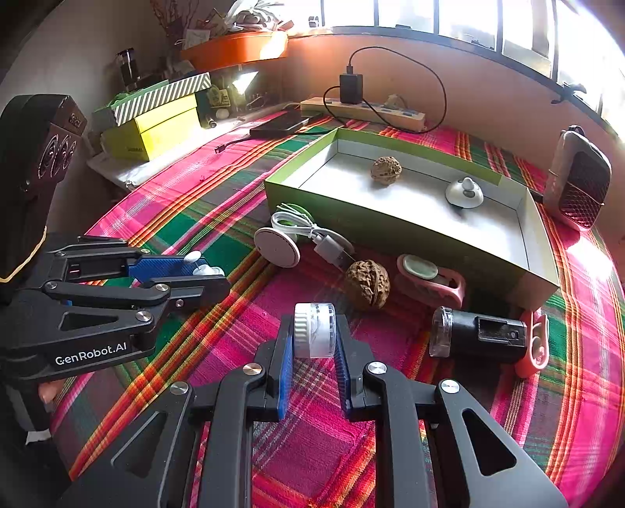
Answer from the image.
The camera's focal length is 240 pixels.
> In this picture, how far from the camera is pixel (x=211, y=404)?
6.5 centimetres
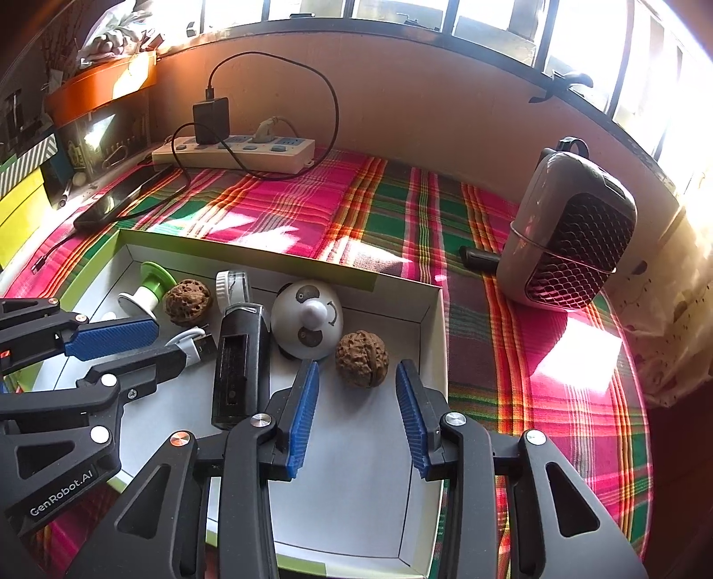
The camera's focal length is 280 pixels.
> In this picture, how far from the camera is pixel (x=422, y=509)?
8.9 centimetres
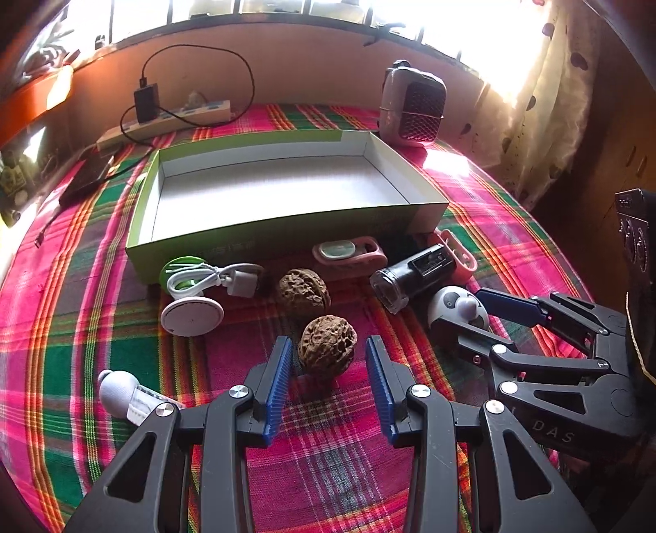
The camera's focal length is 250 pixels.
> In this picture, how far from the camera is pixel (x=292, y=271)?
13.8 centimetres
